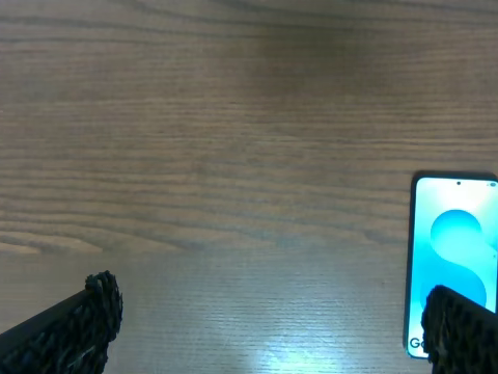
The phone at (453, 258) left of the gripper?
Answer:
No
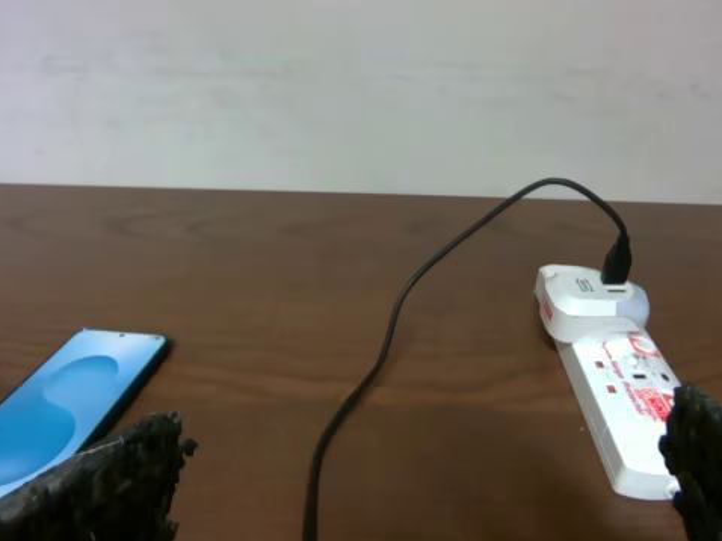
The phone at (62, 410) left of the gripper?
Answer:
Yes
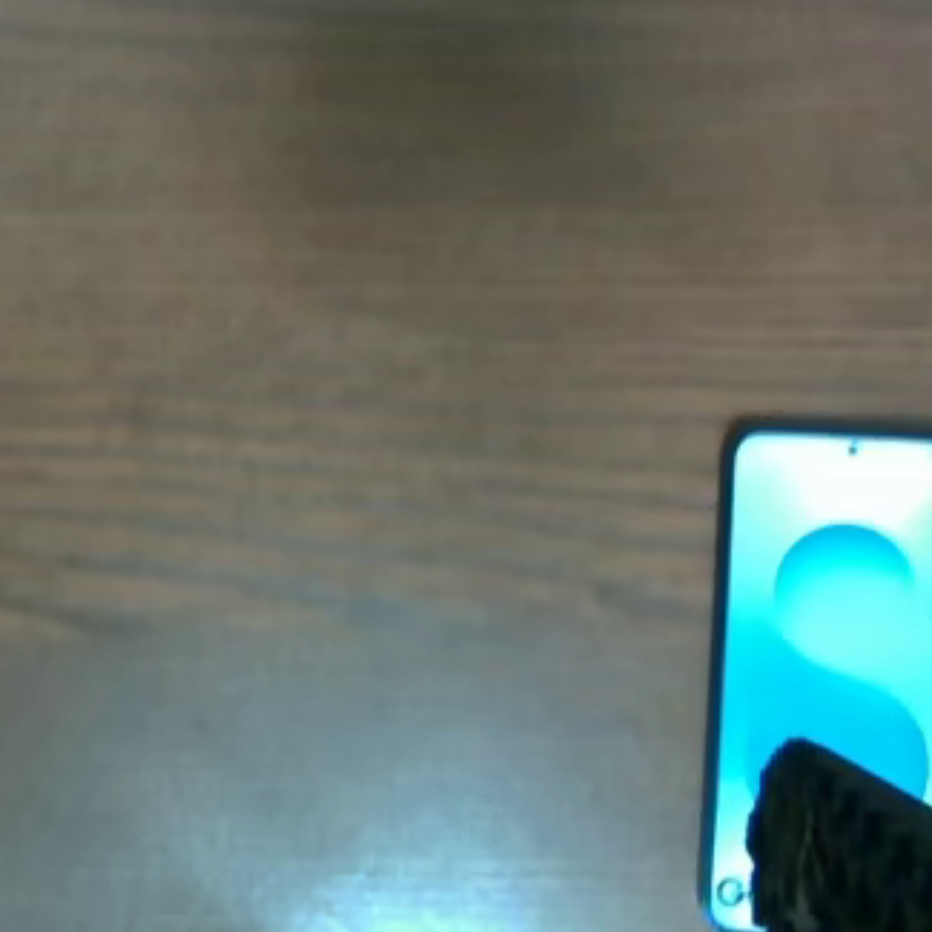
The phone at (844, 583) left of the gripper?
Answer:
No
